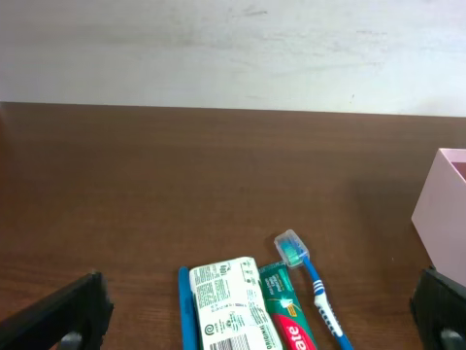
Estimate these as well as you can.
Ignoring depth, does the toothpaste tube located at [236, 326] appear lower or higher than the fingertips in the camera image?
Lower
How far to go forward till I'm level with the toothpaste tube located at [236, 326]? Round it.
8 cm
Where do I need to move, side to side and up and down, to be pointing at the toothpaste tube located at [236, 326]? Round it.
Left by 2 cm, then down by 12 cm
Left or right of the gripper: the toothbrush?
Right
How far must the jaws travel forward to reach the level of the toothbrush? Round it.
17 cm
